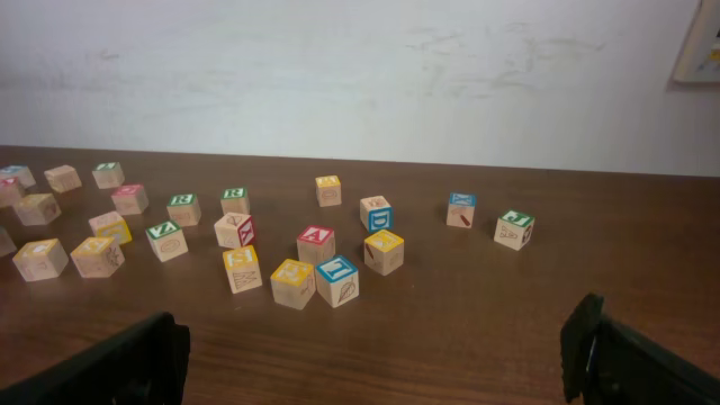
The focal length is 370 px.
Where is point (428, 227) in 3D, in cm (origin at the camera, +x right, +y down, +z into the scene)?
(8.9, 3.3, 45.6)

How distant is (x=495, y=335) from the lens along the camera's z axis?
30.7cm

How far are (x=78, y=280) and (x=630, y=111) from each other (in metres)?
0.755

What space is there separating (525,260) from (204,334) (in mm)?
330

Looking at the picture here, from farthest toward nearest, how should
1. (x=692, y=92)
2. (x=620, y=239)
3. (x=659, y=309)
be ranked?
1. (x=692, y=92)
2. (x=620, y=239)
3. (x=659, y=309)

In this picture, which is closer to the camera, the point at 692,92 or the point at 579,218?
the point at 579,218

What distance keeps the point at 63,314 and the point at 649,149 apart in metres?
0.789

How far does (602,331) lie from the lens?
0.259 ft

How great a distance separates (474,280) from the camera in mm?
369

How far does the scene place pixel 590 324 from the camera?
83 millimetres

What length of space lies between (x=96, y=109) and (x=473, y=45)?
681 millimetres

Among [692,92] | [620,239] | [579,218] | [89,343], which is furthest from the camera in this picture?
[692,92]

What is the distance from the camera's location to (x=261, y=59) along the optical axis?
0.590 meters

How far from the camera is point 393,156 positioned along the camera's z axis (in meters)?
0.638

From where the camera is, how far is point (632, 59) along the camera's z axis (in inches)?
20.09

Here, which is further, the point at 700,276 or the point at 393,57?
the point at 393,57

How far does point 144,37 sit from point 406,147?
475 millimetres

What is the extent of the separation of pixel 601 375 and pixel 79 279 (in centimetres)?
46.1

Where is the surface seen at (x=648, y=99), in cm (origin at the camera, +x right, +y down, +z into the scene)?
(43.0, -15.0, 53.3)

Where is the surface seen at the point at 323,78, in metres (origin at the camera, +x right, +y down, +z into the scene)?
(-0.054, -0.199, 0.590)

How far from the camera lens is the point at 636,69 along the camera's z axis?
0.516 m

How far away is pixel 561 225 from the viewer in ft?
1.494

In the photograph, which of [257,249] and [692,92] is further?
[692,92]
